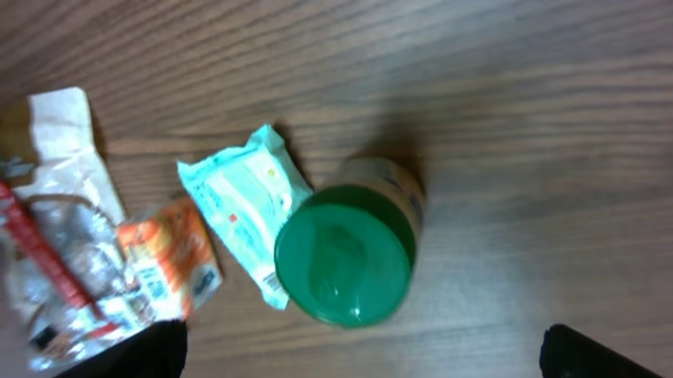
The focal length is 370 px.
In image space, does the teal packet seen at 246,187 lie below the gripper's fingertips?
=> No.
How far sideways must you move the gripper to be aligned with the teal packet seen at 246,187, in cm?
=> Left 7.4 cm.
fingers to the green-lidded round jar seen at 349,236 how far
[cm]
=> 7.2 cm.
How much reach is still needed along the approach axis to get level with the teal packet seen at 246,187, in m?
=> 0.142 m.
